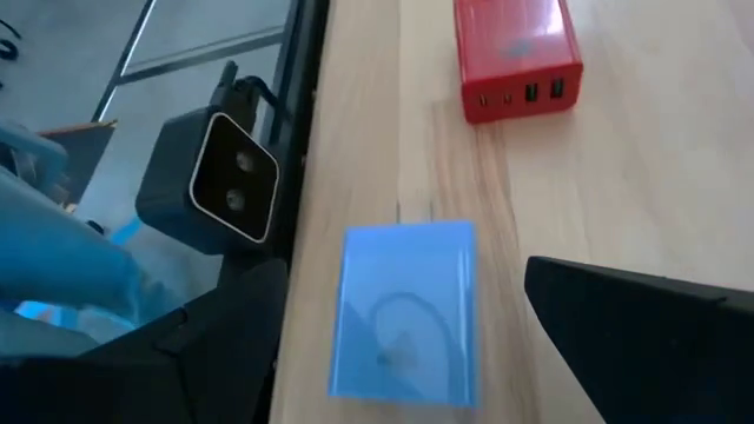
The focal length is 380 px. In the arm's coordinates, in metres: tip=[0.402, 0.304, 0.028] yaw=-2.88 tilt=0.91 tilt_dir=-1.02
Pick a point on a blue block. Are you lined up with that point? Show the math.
Blue block: pixel (410, 309)
Where the gripper would land if lowered straight down: (422, 288)
Gap right in the image ≈ -0.004 m
Gap up in the image ≈ -0.006 m
Image right, in the arm's axes = (cos(yaw), sin(yaw)) = (cos(-2.88), sin(-2.88)) = (-0.966, -0.259)
Image up, in the arm's axes = (-sin(yaw), cos(yaw)) = (0.259, -0.966)
Move = gap right * image right + gap up * image up = -0.004 * (-0.966, -0.259) + (-0.006) * (0.259, -0.966) = (0.002, 0.007) m
Target = tip + move = (0.402, 0.304) + (0.002, 0.007) = (0.404, 0.311) m
Length of the move = sqrt(0.002^2 + 0.007^2) = 0.007 m
Lined up (within 0.02 m)? 0.007 < 0.02, so yes
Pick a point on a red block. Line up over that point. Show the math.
Red block: pixel (516, 53)
Where the gripper would land if lowered straight down: (422, 288)
Gap right in the image ≈ 0.043 m
Gap up in the image ≈ 0.090 m
Image right, in the arm's axes = (cos(yaw), sin(yaw)) = (cos(-2.88), sin(-2.88)) = (-0.966, -0.259)
Image up, in the arm's axes = (-sin(yaw), cos(yaw)) = (0.259, -0.966)
Move = gap right * image right + gap up * image up = 0.043 * (-0.966, -0.259) + 0.090 * (0.259, -0.966) = (-0.018, -0.098) m
Target = tip + move = (0.402, 0.304) + (-0.018, -0.098) = (0.384, 0.206) m
Length of the move = sqrt((-0.018)^2 + (-0.098)^2) = 0.100 m
Lined up before moving (within 0.02 m)? 0.100 >= 0.02, so no
